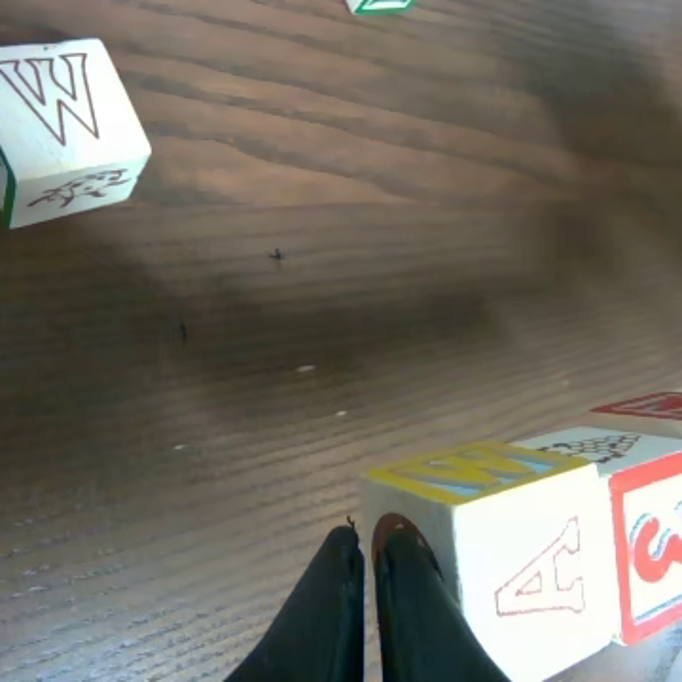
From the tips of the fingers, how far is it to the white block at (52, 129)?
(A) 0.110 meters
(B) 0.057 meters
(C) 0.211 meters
(A) 0.110 meters
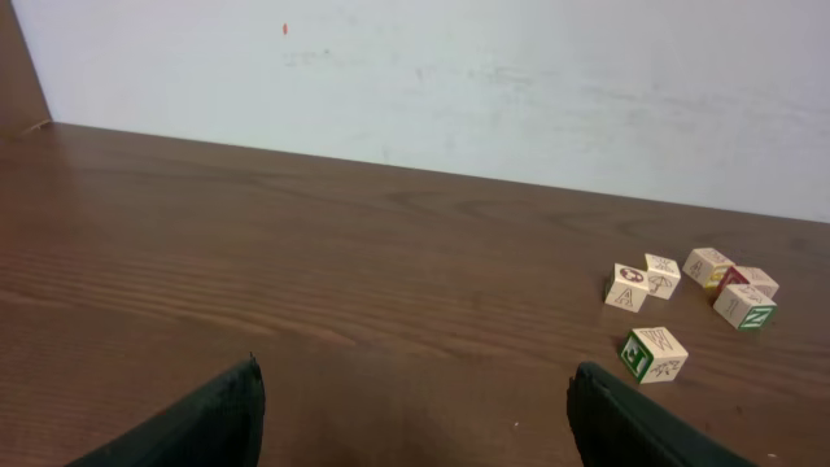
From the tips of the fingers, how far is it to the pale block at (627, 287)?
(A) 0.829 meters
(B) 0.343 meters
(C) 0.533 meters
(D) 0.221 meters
(B) 0.343 meters
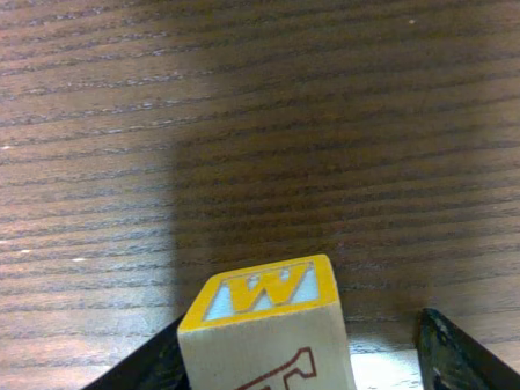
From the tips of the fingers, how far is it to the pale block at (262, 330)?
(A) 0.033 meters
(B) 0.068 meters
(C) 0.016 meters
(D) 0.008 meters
(A) 0.033 meters
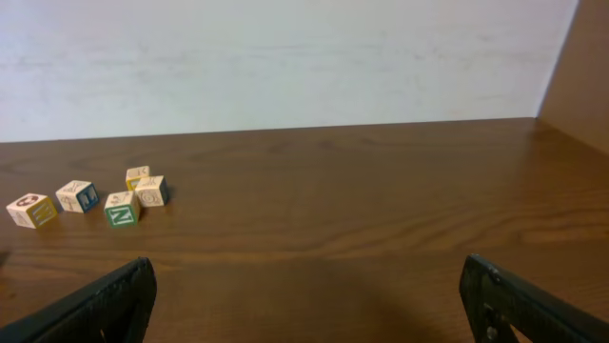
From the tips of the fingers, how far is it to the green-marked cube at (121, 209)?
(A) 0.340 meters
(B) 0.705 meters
(A) 0.340 meters
